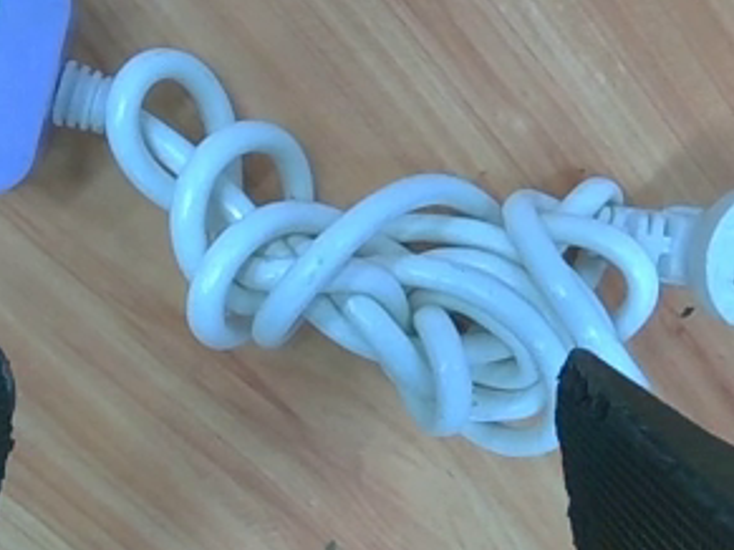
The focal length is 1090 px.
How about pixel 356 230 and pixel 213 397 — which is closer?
pixel 356 230

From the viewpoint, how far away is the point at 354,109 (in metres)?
0.26

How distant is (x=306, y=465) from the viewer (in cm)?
27.0

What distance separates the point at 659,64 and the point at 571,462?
162 millimetres

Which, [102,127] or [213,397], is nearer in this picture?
[102,127]

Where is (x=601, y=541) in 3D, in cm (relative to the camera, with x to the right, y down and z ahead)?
(2.6, 3.0, 12.5)

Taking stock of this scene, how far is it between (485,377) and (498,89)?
7.1cm

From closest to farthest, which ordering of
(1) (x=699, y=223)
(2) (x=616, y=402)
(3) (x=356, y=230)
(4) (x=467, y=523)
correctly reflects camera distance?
1. (2) (x=616, y=402)
2. (3) (x=356, y=230)
3. (1) (x=699, y=223)
4. (4) (x=467, y=523)

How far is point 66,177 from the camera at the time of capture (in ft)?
0.81

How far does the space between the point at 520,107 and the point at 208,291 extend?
98mm

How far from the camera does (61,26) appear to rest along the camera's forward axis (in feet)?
0.69

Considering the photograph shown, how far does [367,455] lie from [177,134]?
92 millimetres

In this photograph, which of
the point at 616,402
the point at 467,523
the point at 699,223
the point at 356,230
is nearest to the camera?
the point at 616,402

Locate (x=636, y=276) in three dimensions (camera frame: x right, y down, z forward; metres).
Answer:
(0.058, 0.000, 0.238)

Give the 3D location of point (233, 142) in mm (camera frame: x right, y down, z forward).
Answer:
(-28, -28, 223)

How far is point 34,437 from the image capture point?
0.25m

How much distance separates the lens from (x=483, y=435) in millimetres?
259

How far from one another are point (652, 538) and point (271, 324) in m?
0.12

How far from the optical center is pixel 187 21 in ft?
0.81

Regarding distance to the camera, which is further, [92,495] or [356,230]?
[92,495]

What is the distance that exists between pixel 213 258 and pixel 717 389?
15.0 cm

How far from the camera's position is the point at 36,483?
0.835 feet

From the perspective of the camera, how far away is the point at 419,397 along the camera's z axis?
0.24 m
